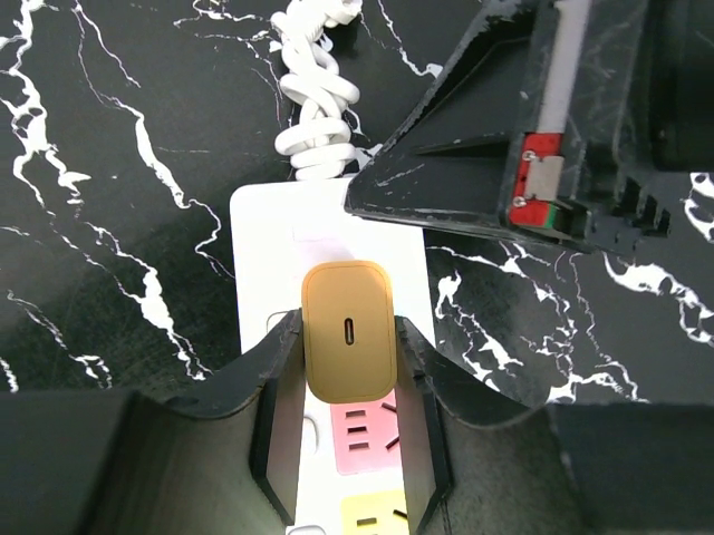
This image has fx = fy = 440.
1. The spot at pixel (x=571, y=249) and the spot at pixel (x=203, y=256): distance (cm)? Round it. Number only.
15
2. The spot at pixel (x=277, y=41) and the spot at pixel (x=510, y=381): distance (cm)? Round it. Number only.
20
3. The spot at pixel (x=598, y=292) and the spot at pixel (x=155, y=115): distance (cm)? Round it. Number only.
23
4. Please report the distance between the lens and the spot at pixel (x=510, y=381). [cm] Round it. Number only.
21
